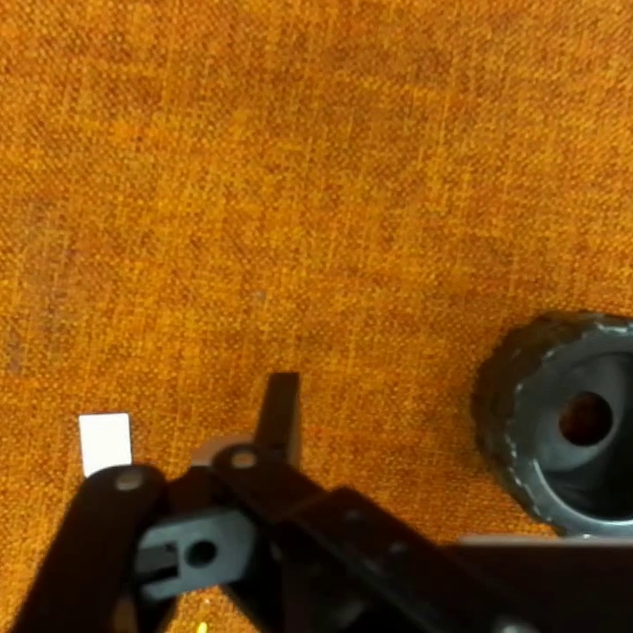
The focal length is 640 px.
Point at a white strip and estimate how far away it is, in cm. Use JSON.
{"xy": [103, 427], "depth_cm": 18.4}
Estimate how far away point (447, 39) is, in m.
0.185
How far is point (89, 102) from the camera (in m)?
0.178
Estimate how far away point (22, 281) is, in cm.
18.0
